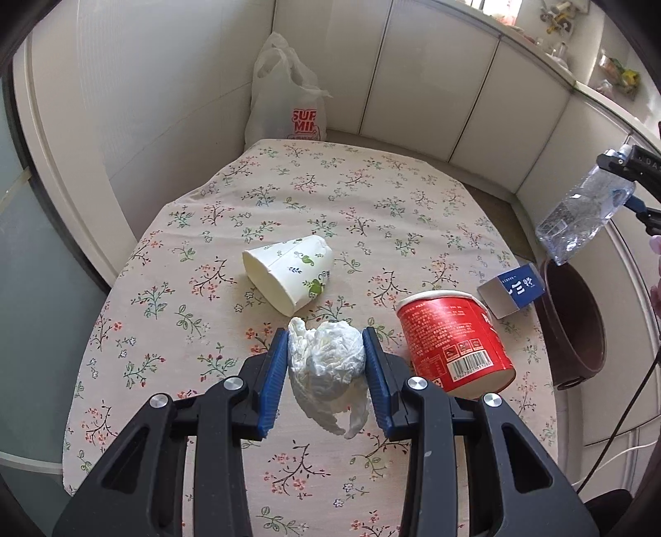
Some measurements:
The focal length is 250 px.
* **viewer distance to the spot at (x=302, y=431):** 19.4 cm
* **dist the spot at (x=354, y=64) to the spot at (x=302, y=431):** 102.5 cm
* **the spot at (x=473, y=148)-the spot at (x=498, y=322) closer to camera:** the spot at (x=498, y=322)
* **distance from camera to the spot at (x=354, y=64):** 68.3 cm
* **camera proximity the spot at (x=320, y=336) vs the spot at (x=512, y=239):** the spot at (x=320, y=336)
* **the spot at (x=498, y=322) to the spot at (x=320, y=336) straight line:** 30.4 cm
